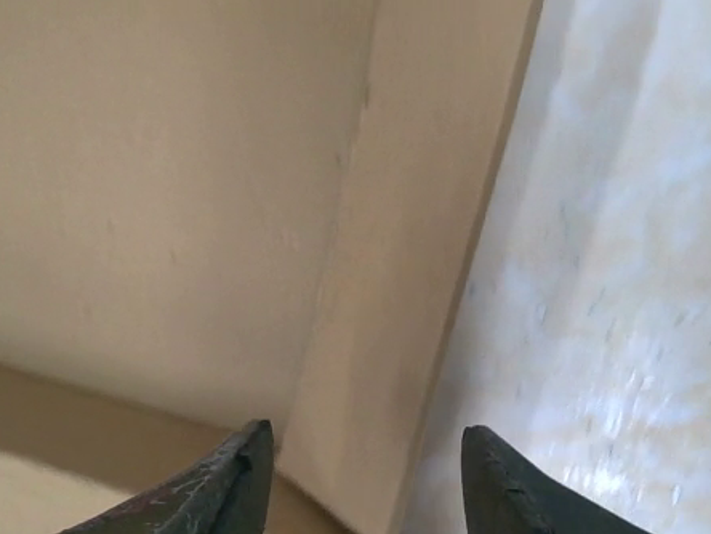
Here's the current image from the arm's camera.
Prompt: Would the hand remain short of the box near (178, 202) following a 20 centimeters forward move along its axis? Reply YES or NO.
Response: NO.

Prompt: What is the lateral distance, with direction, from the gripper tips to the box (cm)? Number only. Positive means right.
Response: -7.4

